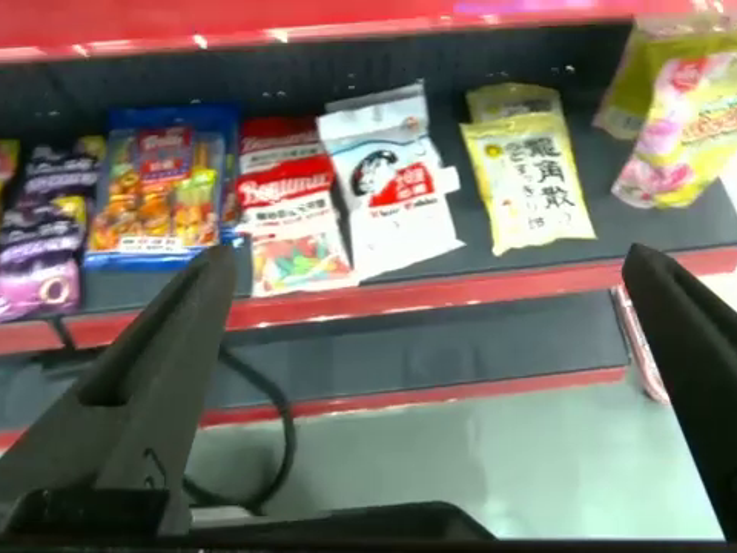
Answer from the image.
Prompt: I'd like to know which is nearer the camera: the surface at (363, 221) or the surface at (473, 358).
Response: The surface at (363, 221).

Prompt: Can you tell how far the surface at (722, 229) is from the camera?
Response: 0.650 m.

Prompt: How far off is the surface at (622, 74) from the surface at (246, 246)?
Response: 0.519 m.

Prompt: If I'm looking through this camera, how far away is the surface at (622, 74)?
Response: 0.623 m.

Prompt: Any idea how far the surface at (722, 229) is from the surface at (386, 326)?
Response: 0.587 m.

Prompt: So is the surface at (223, 438) further from the camera than 0.42 m, would you say?
Response: Yes.

Prompt: From where this photo was taken, how far away is the surface at (386, 326)?
Response: 1.013 m.

